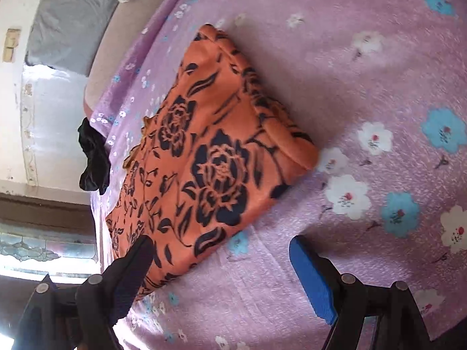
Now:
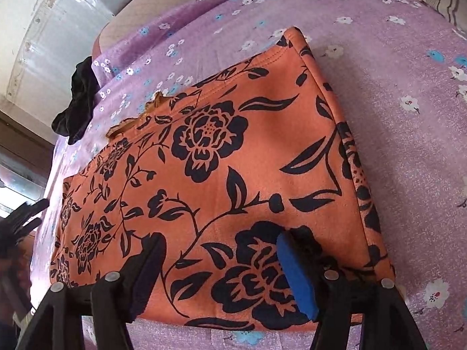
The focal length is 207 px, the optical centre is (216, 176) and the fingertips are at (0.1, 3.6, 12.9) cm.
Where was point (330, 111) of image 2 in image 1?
[238, 68]
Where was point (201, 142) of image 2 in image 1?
[175, 131]
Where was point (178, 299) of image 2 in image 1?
[183, 236]
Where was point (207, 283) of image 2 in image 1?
[192, 214]
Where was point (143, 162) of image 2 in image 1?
[149, 167]
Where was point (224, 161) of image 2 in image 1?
[188, 133]
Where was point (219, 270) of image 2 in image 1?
[195, 200]
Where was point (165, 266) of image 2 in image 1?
[172, 220]
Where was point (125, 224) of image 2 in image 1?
[150, 213]
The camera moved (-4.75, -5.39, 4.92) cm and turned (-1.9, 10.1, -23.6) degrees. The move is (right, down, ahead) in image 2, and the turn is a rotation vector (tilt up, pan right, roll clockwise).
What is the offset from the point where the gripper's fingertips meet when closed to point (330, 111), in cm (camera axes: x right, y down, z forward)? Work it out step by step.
In image 1: (238, 68)
Lens distortion: too large to triangulate
Estimated depth: about 11.6 cm
Right of the camera: about 7.5 cm
Down from the camera: about -4.3 cm
From the fingertips = (right, down, depth) - fingertips = (7.5, -4.3, 11.6) - (0.1, 3.6, 12.9) = (7.4, -7.9, -1.3) cm
Between the fingers? no
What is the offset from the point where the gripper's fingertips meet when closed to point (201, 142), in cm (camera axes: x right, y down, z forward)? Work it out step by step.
In image 1: (175, 131)
Lens distortion: small
With the camera's turn undone = (175, 131) rotated by (1.9, -10.1, 23.6) degrees = (160, 101)
Shift in x = 160 - 201 = -41 px
Pixels from centre = 160 - 216 = -56 px
Depth = (focal length * move right - pixels from centre * move ahead) / shift = (207 * (-4.75) - (-56) * 4.92) / (-41) = (-983.25 - (-275.52)) / (-41) = -707.73 / (-41) = 17.3 cm
Right of the camera = (x - centre x) * depth / focal length = (201 - 216) * 17.3 / 207 = -1.3 cm
Down from the camera = (y - centre y) * depth / focal length = (142 - 176) * 17.3 / 207 = -2.8 cm
From the fingertips = (right, down, depth) - fingertips = (-1.3, -2.8, 17.3) - (0.1, 3.6, 12.9) = (-1.4, -6.4, 4.4) cm
Between the fingers? no
